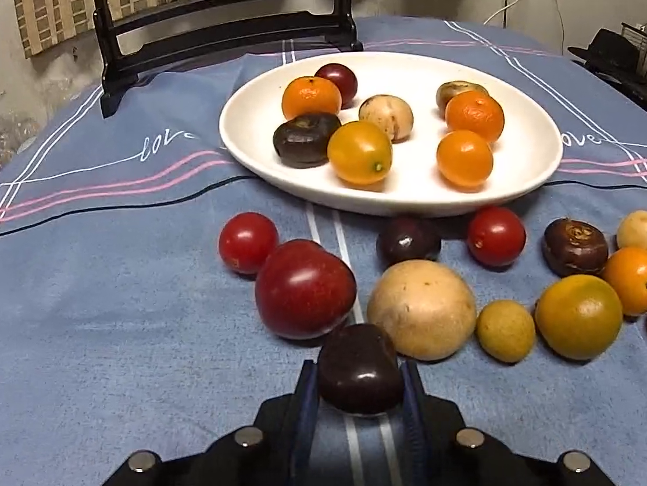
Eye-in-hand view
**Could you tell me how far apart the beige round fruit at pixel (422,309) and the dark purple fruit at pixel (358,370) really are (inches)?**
Roughly 1.5 inches

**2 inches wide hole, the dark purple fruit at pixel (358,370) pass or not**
Yes

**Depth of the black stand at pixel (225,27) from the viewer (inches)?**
Roughly 15.0 inches

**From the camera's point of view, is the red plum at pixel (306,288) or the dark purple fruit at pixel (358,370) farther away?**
The red plum

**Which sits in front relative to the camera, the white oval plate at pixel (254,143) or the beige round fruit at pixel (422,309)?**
The beige round fruit

